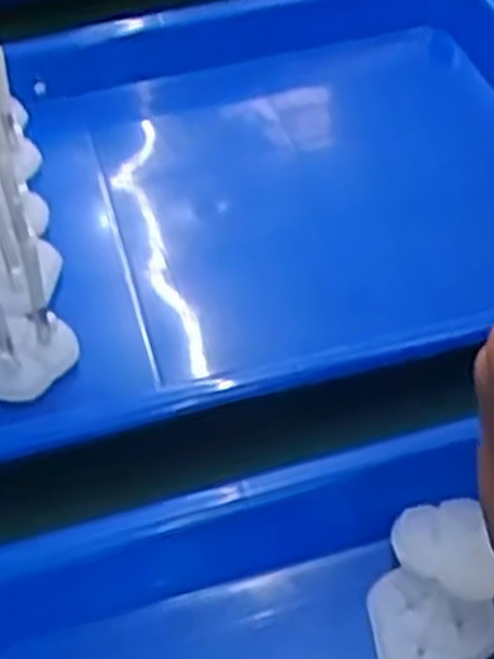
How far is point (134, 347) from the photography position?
0.385 m

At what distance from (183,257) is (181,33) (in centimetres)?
14.5

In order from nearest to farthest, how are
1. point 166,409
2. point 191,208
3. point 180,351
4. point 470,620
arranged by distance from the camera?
point 470,620 < point 166,409 < point 180,351 < point 191,208

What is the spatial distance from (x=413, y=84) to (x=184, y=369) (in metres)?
0.226

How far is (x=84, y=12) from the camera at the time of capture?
582 mm

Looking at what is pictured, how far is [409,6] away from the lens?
0.525m

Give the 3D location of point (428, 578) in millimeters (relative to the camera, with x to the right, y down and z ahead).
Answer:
(53, 73, 299)

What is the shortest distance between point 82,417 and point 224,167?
17.2cm

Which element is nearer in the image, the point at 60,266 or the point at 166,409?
the point at 166,409

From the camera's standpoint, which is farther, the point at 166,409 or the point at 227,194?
the point at 227,194

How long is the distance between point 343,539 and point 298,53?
0.950 ft

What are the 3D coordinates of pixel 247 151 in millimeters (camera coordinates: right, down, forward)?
(0, -84, 481)

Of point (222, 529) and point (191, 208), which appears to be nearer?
point (222, 529)

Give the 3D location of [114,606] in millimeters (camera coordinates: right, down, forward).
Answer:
(-40, 83, 304)

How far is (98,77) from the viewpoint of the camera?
0.503 meters

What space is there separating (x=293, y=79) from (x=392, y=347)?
0.735ft

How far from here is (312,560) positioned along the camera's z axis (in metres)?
0.316

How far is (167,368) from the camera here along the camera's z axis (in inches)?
15.05

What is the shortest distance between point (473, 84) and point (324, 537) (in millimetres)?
293

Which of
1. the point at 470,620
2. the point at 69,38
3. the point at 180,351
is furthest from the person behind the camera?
the point at 69,38

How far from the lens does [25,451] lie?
32.7 centimetres

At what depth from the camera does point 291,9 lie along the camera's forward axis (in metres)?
0.517

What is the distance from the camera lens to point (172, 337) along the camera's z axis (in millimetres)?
393
